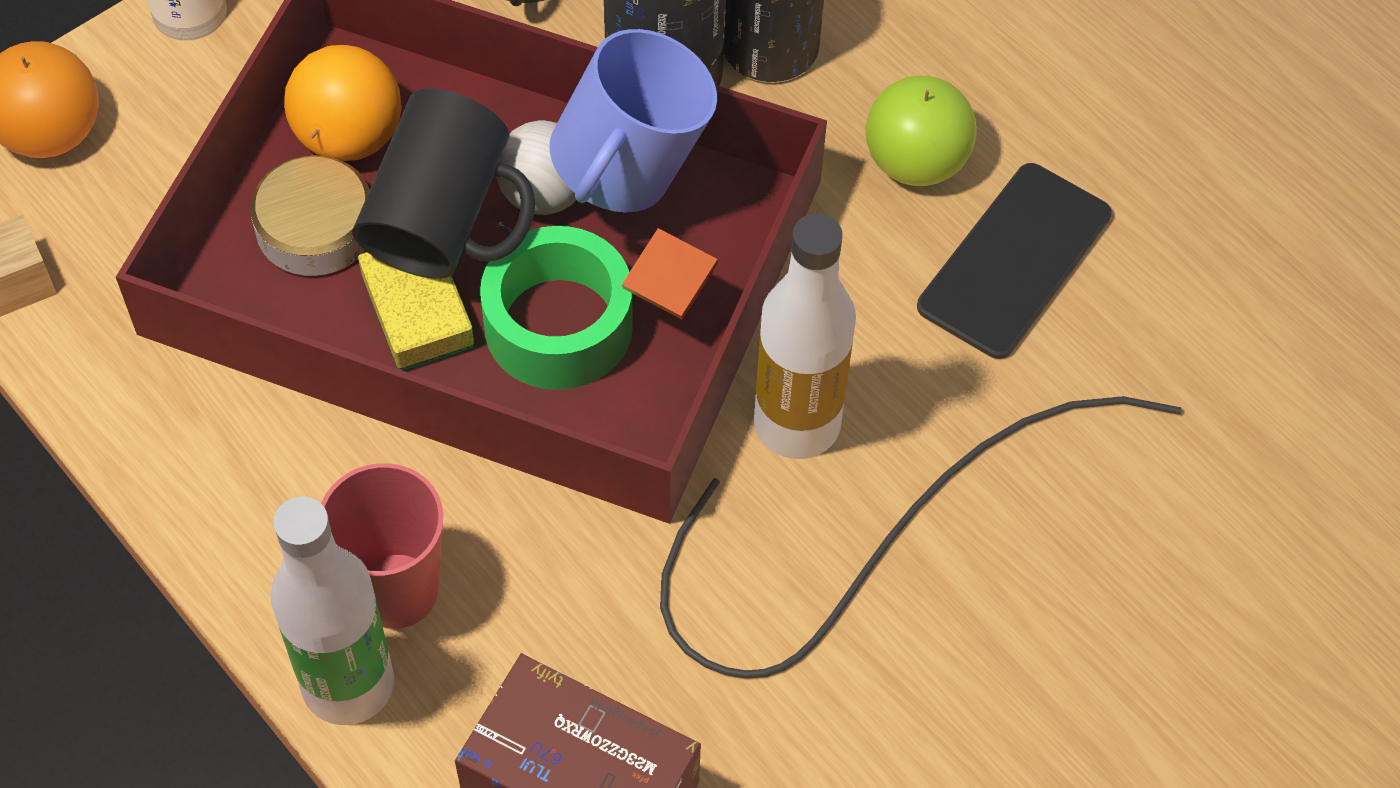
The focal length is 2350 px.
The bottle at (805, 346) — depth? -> Approx. 1.47m.
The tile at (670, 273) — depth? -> Approx. 1.60m.
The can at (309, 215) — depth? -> Approx. 1.65m.
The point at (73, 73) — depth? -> Approx. 1.67m.
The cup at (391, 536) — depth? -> Approx. 1.54m.
